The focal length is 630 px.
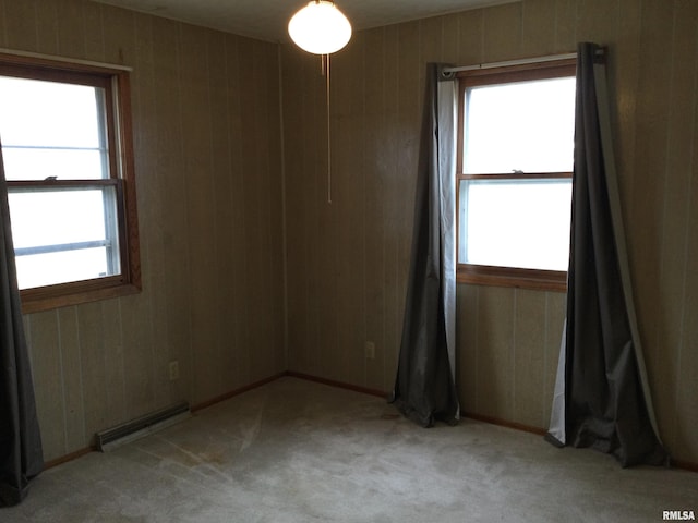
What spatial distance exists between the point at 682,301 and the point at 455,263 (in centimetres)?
120

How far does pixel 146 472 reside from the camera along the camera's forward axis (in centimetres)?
315

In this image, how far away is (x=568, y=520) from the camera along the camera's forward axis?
2.68 m

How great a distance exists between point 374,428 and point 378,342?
0.67m

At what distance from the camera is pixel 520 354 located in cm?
360

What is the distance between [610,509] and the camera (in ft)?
9.07

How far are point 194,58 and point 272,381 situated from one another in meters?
2.24

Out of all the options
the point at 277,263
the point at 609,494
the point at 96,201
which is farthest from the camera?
the point at 277,263

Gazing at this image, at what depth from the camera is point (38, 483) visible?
3.04 meters

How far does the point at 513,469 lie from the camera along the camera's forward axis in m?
3.15

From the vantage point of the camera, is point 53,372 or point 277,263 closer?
point 53,372

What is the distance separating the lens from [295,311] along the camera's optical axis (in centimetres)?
458

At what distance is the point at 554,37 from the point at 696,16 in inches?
25.7

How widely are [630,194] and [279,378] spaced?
2.66 metres

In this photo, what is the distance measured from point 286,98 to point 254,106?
27 cm

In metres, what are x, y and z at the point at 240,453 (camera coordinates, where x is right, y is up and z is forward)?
(-0.58, -1.02, 3.35)

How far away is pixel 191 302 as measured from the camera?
3914mm

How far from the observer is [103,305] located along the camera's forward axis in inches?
135

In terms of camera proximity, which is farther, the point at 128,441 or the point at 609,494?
the point at 128,441

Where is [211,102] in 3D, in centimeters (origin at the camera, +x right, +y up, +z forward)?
(-86, 99, 392)

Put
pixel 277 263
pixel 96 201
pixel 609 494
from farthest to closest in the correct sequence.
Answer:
pixel 277 263, pixel 96 201, pixel 609 494

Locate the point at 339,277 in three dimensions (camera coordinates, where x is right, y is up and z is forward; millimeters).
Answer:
(-63, -108, 4305)

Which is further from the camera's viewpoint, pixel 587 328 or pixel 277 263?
pixel 277 263
